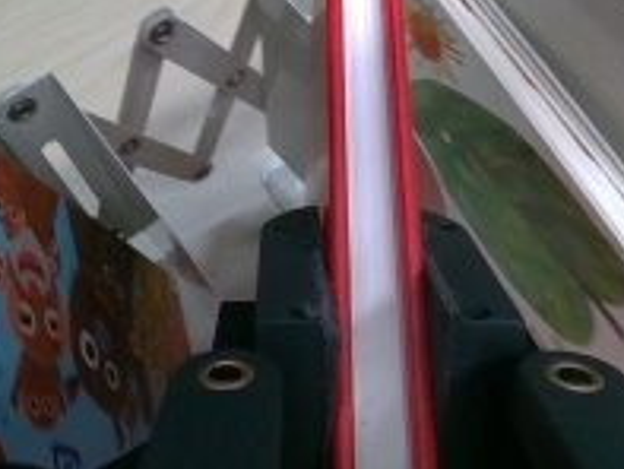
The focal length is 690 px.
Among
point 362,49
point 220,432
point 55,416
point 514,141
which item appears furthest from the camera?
point 514,141

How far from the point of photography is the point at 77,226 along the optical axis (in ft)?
0.77

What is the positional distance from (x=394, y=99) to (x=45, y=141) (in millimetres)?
166

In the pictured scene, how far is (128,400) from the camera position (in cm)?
23.2

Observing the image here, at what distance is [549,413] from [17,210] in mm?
168

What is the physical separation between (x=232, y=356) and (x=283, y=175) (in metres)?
0.29

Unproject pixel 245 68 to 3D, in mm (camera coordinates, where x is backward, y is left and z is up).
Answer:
(-276, 27, 67)

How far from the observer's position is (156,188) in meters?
0.36

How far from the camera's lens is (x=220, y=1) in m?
0.40

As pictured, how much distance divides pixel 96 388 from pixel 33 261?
44 mm

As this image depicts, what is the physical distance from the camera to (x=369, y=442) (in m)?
0.08

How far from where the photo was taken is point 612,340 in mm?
257

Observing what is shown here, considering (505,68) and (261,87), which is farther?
(261,87)

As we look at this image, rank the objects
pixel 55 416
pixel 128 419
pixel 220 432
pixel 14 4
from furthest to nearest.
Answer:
pixel 14 4
pixel 128 419
pixel 55 416
pixel 220 432

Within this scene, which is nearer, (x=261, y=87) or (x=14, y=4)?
(x=261, y=87)

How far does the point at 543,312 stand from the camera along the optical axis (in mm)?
301

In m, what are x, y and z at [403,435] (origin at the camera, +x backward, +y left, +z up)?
(-0.081, -0.011, -0.024)

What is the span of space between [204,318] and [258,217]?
0.195ft

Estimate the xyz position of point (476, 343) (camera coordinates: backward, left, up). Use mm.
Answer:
(-77, -18, -12)

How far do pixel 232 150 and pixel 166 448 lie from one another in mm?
317

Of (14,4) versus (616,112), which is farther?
(14,4)

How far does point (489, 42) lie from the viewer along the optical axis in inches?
9.56

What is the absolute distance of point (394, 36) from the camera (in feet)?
0.33
